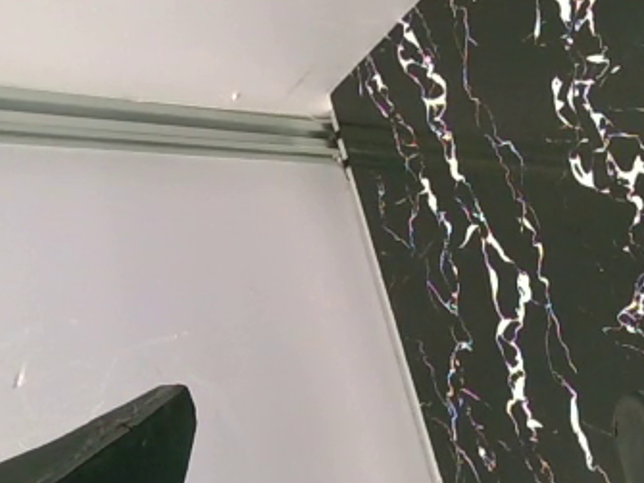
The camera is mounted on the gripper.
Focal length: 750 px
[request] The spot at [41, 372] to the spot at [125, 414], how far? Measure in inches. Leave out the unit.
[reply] 17.1
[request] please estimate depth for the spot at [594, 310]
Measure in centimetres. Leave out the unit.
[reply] 45.7
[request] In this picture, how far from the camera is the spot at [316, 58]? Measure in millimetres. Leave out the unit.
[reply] 635
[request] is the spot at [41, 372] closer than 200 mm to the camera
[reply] no
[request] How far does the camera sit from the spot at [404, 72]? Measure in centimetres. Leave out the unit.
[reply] 60.9
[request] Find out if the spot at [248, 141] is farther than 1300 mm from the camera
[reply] no
